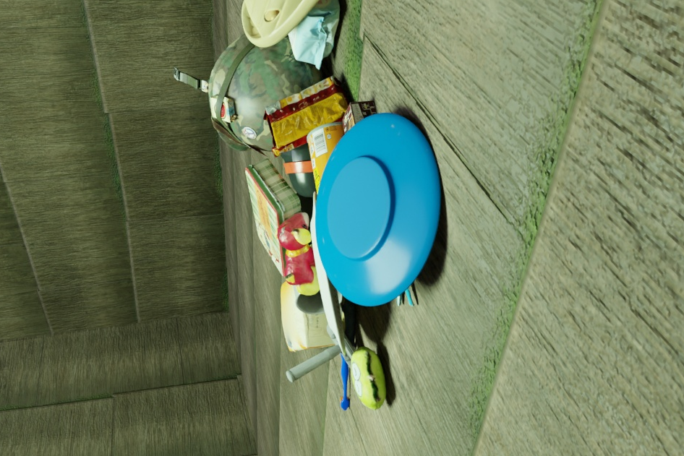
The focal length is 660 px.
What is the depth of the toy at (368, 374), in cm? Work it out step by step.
Opposite edges: (363, 346), (372, 409)
True span ~ 9.2 cm
Apparent span = sqrt((372 - 363)**2 + (409 - 346)**2) = 64 px
Depth = focal length * true span / apparent span = 660 * 9.2 / 64 = 94.9 cm
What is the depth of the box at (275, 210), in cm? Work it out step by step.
Opposite edges: (263, 160), (284, 275)
True span ~ 20.0 cm
Apparent span = sqrt((284 - 263)**2 + (275 - 160)**2) = 117 px
Depth = focal length * true span / apparent span = 660 * 20.0 / 117 = 112.8 cm
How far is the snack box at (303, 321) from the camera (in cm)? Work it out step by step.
Opposite edges: (284, 281), (304, 350)
True span ~ 14.0 cm
Apparent span = sqrt((304 - 284)**2 + (350 - 281)**2) = 72 px
Depth = focal length * true span / apparent span = 660 * 14.0 / 72 = 128.3 cm
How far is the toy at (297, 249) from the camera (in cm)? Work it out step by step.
Opposite edges: (296, 213), (309, 296)
True span ~ 13.4 cm
Apparent span = sqrt((309 - 296)**2 + (296 - 213)**2) = 84 px
Depth = focal length * true span / apparent span = 660 * 13.4 / 84 = 105.3 cm
